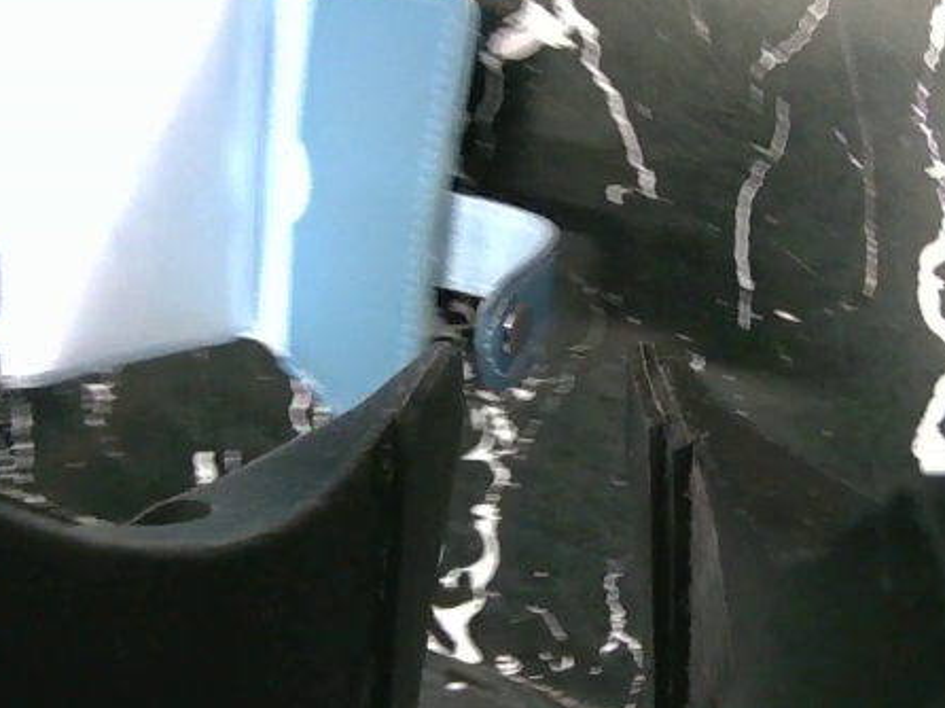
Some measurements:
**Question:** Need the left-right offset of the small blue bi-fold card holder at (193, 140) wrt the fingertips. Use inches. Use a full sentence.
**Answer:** Centering the tool tip on the small blue bi-fold card holder calls for a sideways translation of 3.3 in to the left.

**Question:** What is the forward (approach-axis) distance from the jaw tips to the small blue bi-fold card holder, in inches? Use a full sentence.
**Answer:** In the pointing direction, the distance still to close between the jaws and the small blue bi-fold card holder is 2.6 in.

